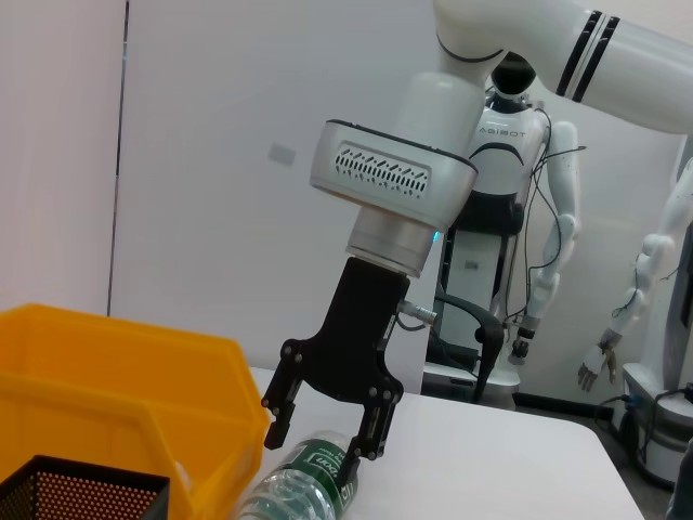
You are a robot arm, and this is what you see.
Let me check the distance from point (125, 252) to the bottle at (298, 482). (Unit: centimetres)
46.8
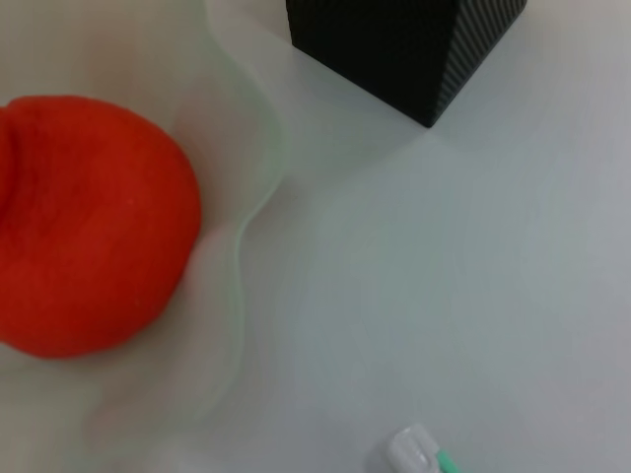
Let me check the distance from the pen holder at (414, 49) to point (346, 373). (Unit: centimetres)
11.5
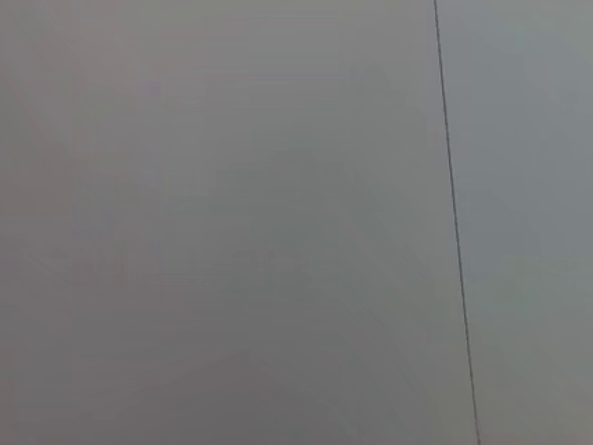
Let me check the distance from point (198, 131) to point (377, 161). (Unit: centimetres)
13.8
